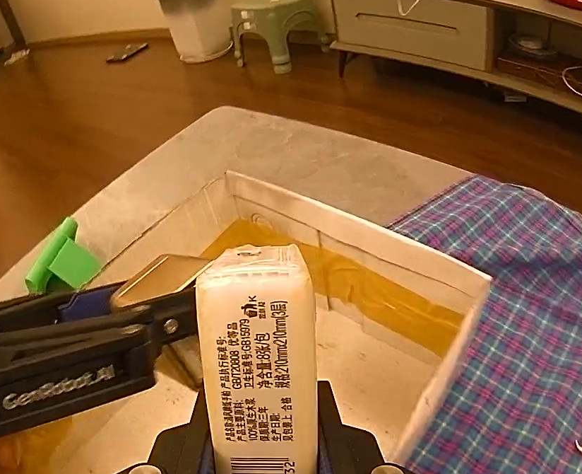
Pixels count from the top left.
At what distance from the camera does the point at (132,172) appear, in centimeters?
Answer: 62.6 centimeters
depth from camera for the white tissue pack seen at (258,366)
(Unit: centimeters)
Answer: 8.2 centimeters
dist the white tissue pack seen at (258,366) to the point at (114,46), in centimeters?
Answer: 349.0 centimeters
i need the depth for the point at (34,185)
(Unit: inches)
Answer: 66.3 inches
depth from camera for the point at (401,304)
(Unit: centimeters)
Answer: 30.1 centimeters
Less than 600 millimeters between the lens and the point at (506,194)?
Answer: Yes
